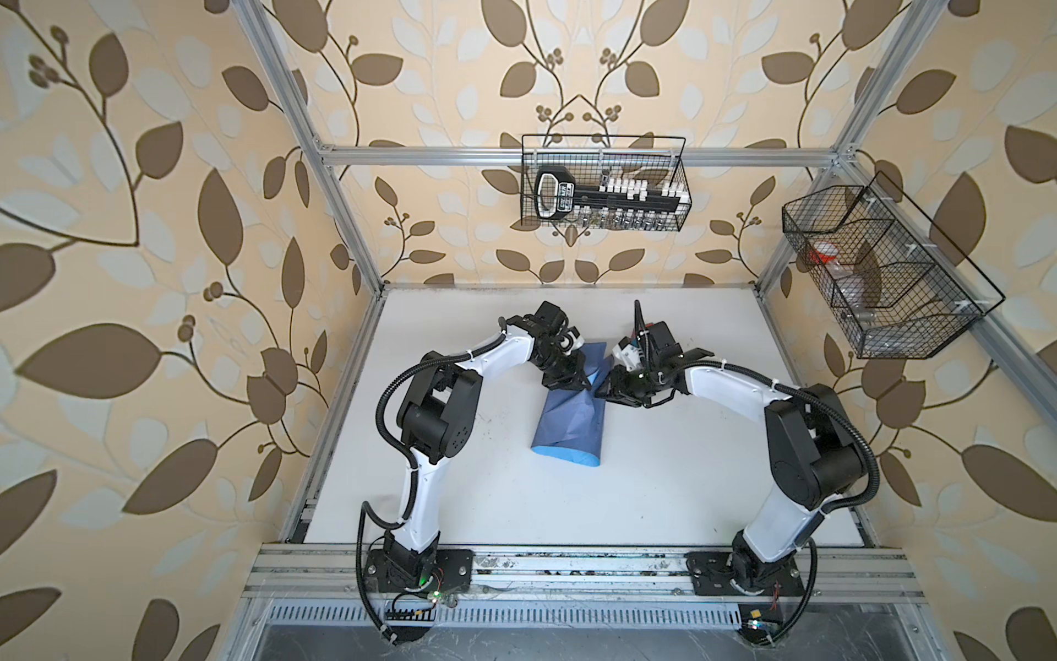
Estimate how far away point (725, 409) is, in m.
0.609
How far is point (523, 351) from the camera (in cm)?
69.5
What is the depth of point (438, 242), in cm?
113.6
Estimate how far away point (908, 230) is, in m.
0.735
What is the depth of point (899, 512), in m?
0.786
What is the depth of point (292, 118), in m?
0.855
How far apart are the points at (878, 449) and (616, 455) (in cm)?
53.5
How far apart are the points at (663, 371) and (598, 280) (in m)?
0.590
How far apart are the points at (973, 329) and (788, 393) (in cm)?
35.7
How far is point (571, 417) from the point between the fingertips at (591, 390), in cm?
9.0
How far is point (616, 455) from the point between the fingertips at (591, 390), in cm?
15.3
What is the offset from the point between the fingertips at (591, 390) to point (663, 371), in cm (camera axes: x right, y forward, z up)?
10.0, -21.7, 6.6
